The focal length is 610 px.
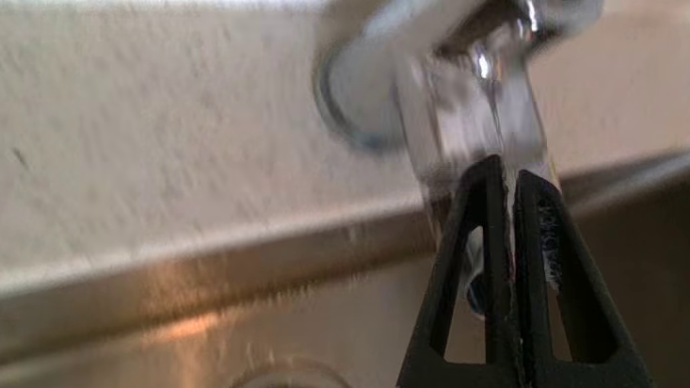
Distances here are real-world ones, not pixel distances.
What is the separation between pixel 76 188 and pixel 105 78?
0.137 feet

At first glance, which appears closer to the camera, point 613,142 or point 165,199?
point 165,199

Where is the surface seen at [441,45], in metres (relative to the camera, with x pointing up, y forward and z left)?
(0.054, 0.221, -0.036)

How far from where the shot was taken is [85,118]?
22.4 centimetres

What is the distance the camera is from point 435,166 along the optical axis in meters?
0.22

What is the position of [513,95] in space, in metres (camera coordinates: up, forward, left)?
(0.037, 0.221, -0.063)

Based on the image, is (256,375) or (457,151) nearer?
(457,151)

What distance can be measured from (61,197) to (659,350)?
0.40m

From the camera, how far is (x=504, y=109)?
222 millimetres

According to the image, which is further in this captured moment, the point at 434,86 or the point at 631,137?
the point at 631,137

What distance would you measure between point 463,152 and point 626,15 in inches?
9.15

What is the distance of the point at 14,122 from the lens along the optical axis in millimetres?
215

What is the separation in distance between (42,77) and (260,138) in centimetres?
7.4

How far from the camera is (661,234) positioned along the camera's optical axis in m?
0.41

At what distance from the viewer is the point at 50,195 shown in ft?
0.69

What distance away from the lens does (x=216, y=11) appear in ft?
0.83

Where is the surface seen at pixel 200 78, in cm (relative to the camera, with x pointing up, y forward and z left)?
(4.4, 24.5, 5.4)

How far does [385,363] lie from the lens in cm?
44.8

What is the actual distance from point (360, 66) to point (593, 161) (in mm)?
160

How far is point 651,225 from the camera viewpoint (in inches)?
16.20

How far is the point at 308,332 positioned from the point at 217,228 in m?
0.22
